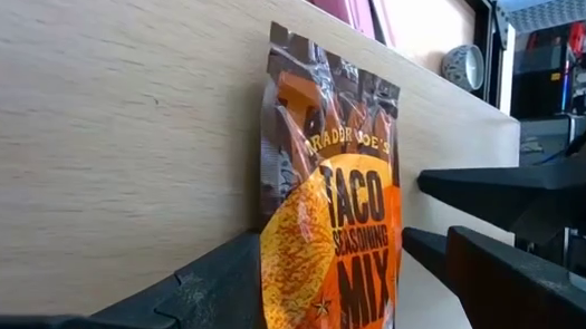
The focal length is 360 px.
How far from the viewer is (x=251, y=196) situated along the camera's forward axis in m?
0.11

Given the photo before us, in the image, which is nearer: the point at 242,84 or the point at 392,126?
the point at 242,84

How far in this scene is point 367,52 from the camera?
0.15 m

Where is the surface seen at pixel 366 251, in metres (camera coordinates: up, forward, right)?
(-0.030, 0.124, 0.026)

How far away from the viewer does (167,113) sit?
9.7cm

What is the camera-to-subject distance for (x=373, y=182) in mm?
129

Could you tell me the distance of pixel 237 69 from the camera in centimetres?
11.1

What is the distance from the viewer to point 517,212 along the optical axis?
0.16 m

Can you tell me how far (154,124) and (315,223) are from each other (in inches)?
2.07

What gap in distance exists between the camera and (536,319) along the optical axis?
6.3 cm

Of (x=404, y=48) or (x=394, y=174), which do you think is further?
(x=404, y=48)

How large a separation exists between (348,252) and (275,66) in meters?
0.06

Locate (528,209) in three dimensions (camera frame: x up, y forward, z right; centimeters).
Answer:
(-2.0, 15.7, 10.8)

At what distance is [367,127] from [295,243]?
50mm

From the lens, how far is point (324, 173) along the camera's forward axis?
114mm

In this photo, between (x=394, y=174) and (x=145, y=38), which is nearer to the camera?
(x=145, y=38)

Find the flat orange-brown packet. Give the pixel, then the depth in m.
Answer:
(332, 232), 0.113 m

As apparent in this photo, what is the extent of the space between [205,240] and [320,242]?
3.4 centimetres
